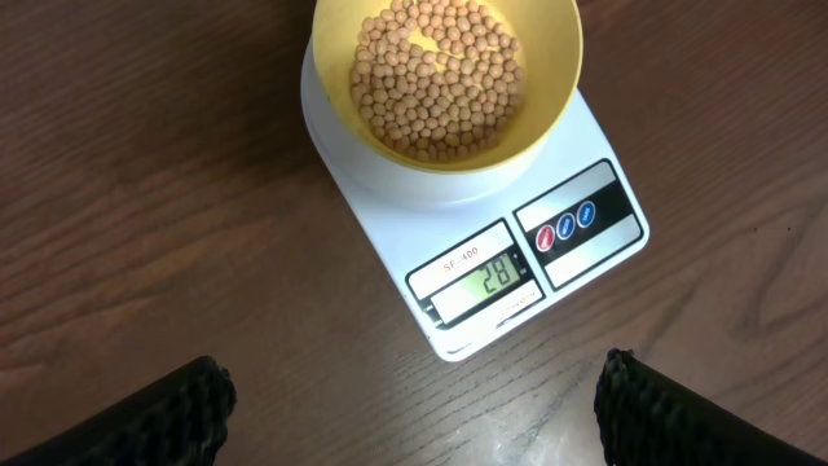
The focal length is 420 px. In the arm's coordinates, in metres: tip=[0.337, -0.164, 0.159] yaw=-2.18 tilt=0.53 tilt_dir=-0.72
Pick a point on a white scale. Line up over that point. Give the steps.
White scale: pixel (489, 258)
Where the gripper would land: (397, 308)
Error right in the picture ≈ 0.052 m
Error up in the picture ≈ 0.032 m
Picture right, in the arm's axes = (cos(yaw), sin(yaw)) = (cos(-2.18), sin(-2.18)) = (-0.572, -0.820)
Picture up, in the arm's axes = (-sin(yaw), cos(yaw)) = (0.820, -0.572)
Move = error right · picture right + error up · picture up = 0.052 · (-0.572, -0.820) + 0.032 · (0.820, -0.572) = (-0.004, -0.061) m
Target = tip + move = (0.337, -0.164) + (-0.004, -0.061) = (0.333, -0.225) m
Length of the move = √((-0.004)² + (-0.061)²) = 0.061 m
Lined up already (within 0.02 m)? 0.061 ≥ 0.02, so no
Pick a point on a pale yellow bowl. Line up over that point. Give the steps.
Pale yellow bowl: pixel (541, 21)
Where the gripper would land: (397, 308)
Error right in the picture ≈ 0.065 m
Error up in the picture ≈ 0.146 m
Picture right, in the arm's axes = (cos(yaw), sin(yaw)) = (cos(-2.18), sin(-2.18)) = (-0.572, -0.820)
Picture up, in the arm's axes = (-sin(yaw), cos(yaw)) = (0.820, -0.572)
Move = error right · picture right + error up · picture up = 0.065 · (-0.572, -0.820) + 0.146 · (0.820, -0.572) = (0.083, -0.137) m
Target = tip + move = (0.337, -0.164) + (0.083, -0.137) = (0.420, -0.301) m
Length of the move = √(0.083² + (-0.137)²) = 0.160 m
Lined up already (within 0.02 m)? 0.160 ≥ 0.02, so no
